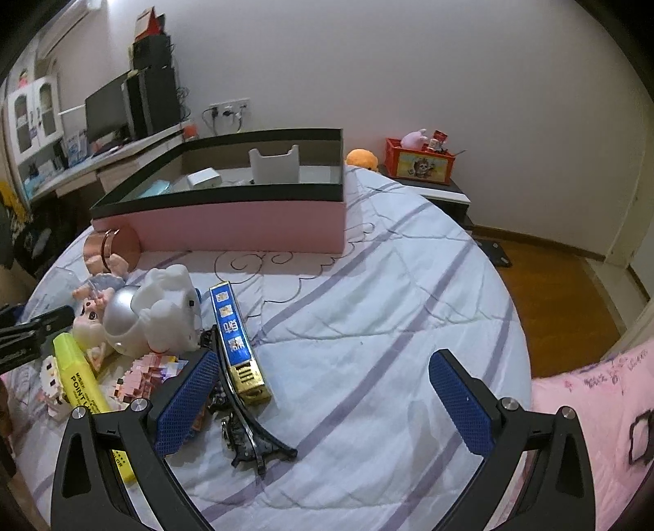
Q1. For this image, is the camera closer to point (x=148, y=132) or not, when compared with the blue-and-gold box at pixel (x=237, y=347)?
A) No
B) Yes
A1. A

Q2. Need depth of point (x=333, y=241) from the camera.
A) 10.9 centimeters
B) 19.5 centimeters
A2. B

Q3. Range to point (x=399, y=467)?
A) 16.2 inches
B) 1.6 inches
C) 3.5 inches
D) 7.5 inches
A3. C

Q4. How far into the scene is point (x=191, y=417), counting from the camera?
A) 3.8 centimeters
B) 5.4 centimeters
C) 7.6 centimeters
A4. C

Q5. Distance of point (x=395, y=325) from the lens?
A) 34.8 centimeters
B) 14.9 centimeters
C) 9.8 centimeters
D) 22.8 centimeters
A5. B

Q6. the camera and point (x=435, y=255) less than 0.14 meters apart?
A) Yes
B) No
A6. B

